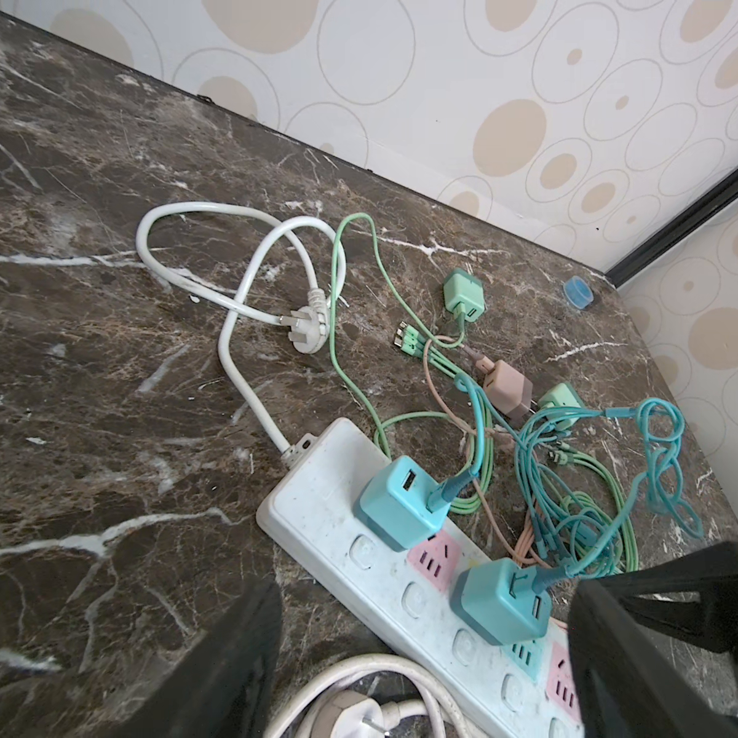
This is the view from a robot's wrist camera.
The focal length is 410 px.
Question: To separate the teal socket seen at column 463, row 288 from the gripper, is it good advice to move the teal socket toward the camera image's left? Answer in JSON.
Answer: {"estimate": "no"}

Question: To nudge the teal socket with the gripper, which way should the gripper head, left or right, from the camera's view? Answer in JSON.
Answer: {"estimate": "right"}

